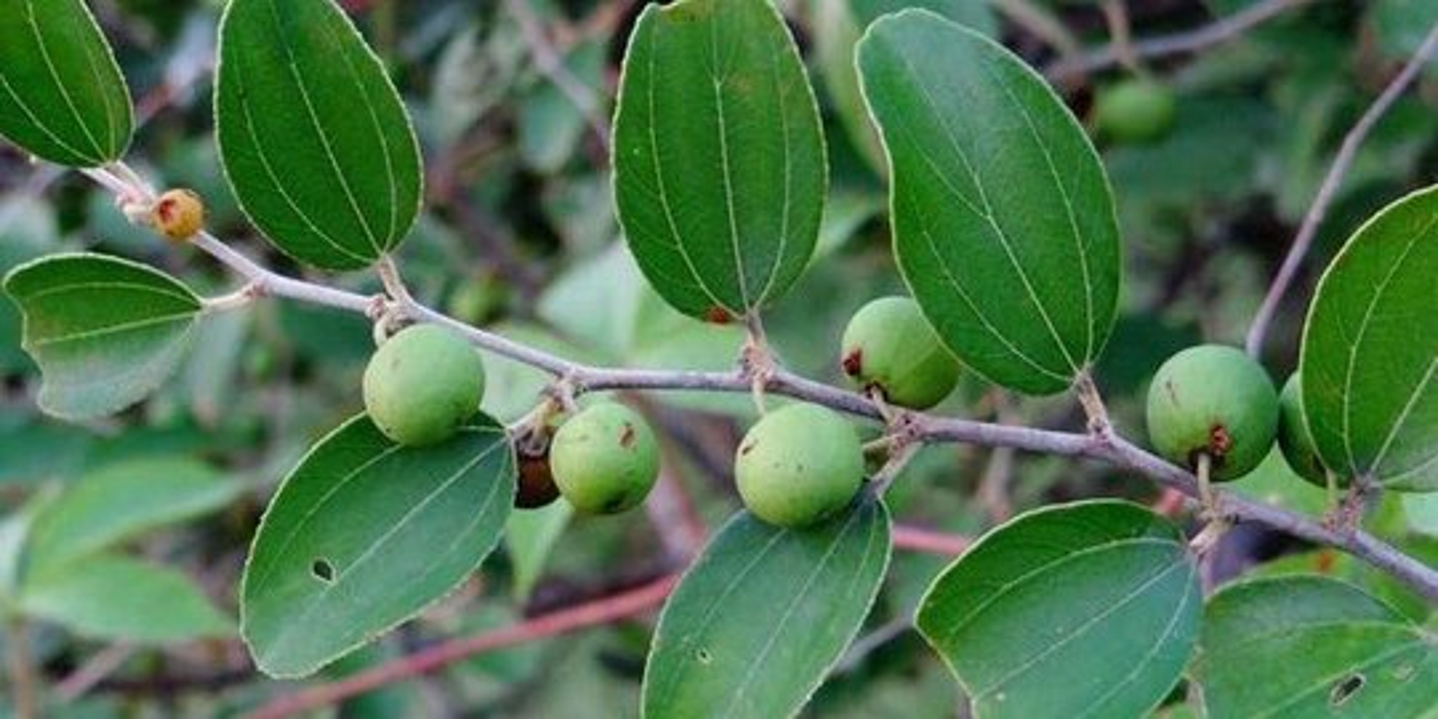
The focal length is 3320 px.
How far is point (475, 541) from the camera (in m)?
0.383
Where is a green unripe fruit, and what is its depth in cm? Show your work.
Position in the image: (1212, 411)
Edges: (1159, 368), (1266, 451)
Size in the image = √((1266 - 1159)² + (451 - 368)²) = 135 px
Actual size ≈ 1.5 cm
Depth = focal length × actual size / size in the image = 3320 × 1.5 / 135 = 36.9 cm
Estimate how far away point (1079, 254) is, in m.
0.381
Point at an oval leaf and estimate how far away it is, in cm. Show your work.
Position in the image: (991, 203)
Edges: (912, 11), (1069, 384)
Size in the image = √((1069 - 912)² + (384 - 11)²) = 405 px
Actual size ≈ 4.6 cm
Depth = focal length × actual size / size in the image = 3320 × 4.6 / 405 = 37.7 cm
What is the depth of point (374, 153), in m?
0.389
